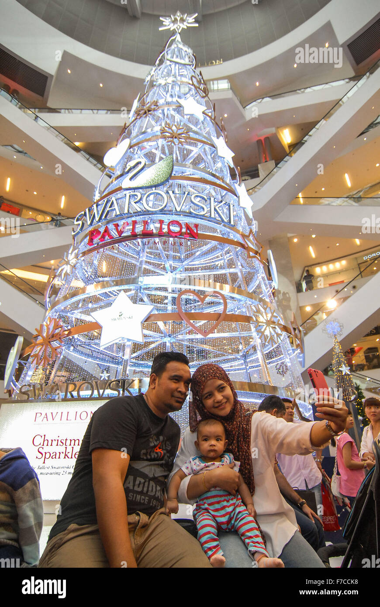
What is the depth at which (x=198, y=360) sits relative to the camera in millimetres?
5656

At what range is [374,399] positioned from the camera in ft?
10.9

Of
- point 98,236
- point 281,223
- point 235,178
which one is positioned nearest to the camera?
point 98,236

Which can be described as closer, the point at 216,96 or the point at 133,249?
the point at 133,249

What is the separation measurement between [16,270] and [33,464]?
15166 mm

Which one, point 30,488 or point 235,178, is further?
point 235,178

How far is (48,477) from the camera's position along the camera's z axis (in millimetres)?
2877

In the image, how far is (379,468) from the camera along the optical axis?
1.17 metres

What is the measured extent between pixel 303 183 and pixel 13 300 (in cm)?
936

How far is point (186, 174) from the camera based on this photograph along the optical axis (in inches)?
203

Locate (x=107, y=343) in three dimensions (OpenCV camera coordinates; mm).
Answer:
(-785, 379, 3340)

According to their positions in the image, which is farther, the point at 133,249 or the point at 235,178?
the point at 235,178

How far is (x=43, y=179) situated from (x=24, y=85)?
4.08m

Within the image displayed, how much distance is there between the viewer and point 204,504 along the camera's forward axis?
1478 millimetres

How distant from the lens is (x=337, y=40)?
14.2 m

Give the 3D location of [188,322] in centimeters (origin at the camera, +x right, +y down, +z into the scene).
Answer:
(-2, 20, 357)

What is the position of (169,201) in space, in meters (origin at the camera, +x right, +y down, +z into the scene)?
(-0.26, -1.30, 4.49)

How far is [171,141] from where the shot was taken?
18.2ft

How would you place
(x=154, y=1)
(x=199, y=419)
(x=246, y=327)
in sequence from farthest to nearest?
(x=154, y=1) > (x=246, y=327) > (x=199, y=419)

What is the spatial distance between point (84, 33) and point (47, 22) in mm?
1569

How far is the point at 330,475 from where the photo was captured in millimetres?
4820

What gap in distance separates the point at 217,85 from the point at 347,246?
927cm

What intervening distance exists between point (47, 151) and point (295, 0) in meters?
13.6
